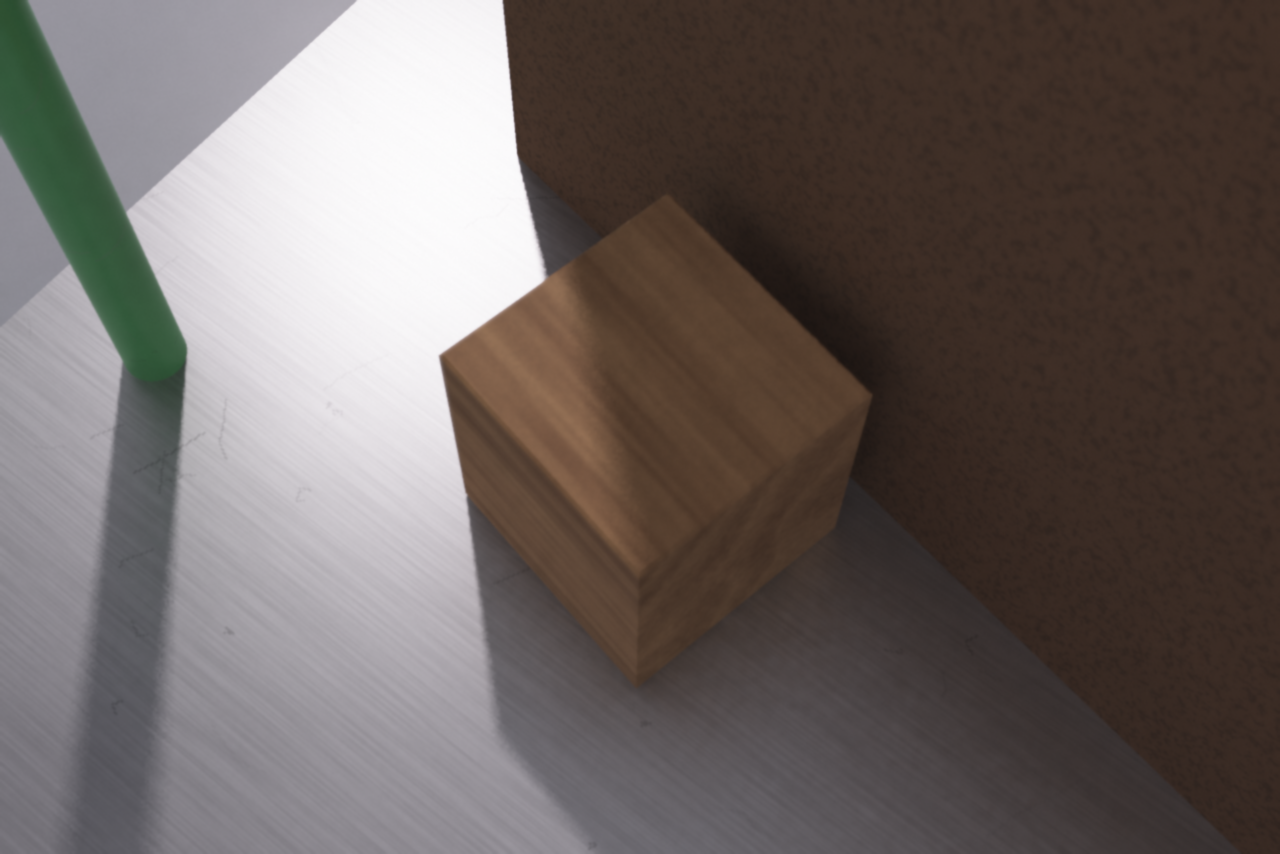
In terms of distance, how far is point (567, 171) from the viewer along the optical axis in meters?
0.314

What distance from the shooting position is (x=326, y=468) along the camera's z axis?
30.0cm

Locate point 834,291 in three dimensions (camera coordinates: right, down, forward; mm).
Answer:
(29, -20, 261)

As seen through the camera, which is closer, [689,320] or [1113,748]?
[689,320]

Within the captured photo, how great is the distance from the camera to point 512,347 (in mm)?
253

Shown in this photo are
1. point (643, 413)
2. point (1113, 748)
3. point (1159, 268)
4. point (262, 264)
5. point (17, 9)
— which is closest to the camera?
point (1159, 268)

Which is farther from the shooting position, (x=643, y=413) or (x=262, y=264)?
(x=262, y=264)

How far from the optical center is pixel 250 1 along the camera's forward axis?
34.7cm

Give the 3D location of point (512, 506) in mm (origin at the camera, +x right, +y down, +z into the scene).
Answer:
(-20, 13, 274)

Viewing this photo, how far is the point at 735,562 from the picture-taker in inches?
10.52

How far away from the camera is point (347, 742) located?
0.913 feet

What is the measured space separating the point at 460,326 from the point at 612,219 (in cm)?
3.4

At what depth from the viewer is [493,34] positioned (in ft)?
1.123

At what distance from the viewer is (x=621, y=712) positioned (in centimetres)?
28.1

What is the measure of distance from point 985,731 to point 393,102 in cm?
16.2

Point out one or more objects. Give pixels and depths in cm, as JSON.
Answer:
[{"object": "block", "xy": [653, 434], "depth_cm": 24.7}]

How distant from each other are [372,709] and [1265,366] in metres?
0.154

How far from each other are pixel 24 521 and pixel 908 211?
162mm
